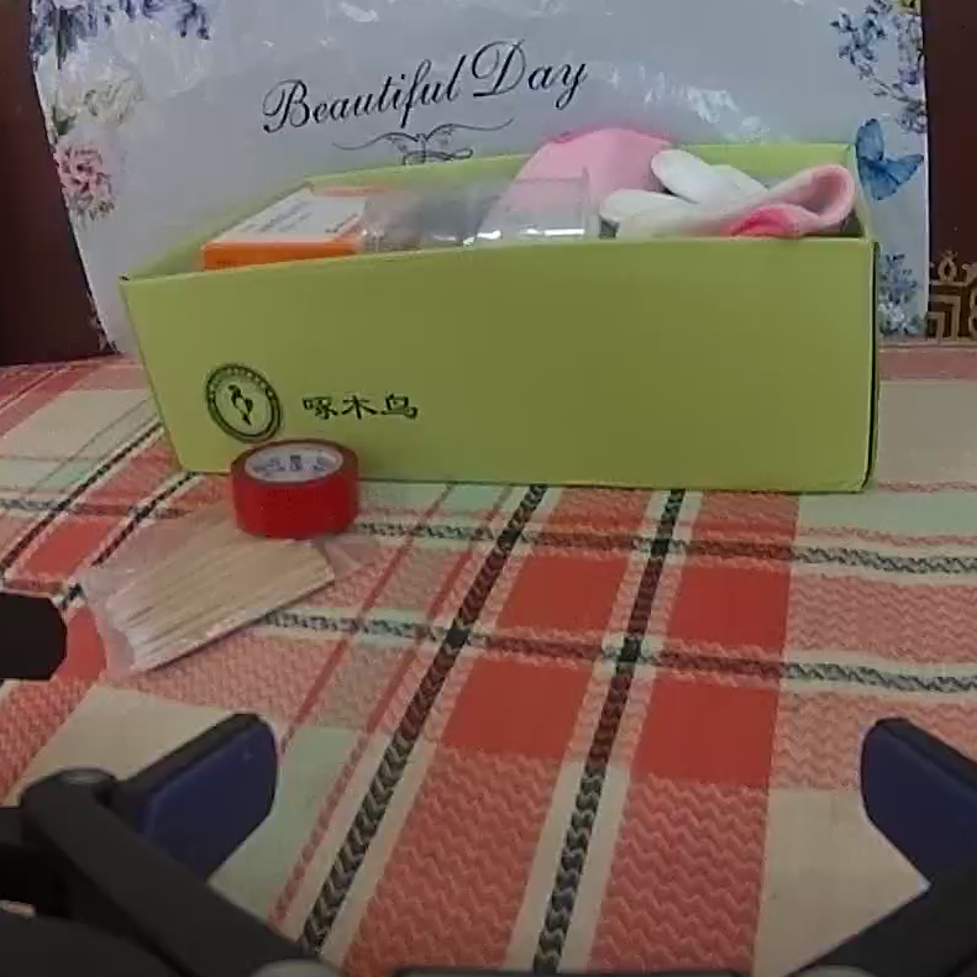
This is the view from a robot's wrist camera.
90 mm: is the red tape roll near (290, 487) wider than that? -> No
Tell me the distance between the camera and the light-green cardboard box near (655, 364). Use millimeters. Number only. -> 290
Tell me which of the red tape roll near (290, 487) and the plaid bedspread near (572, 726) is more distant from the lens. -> red tape roll
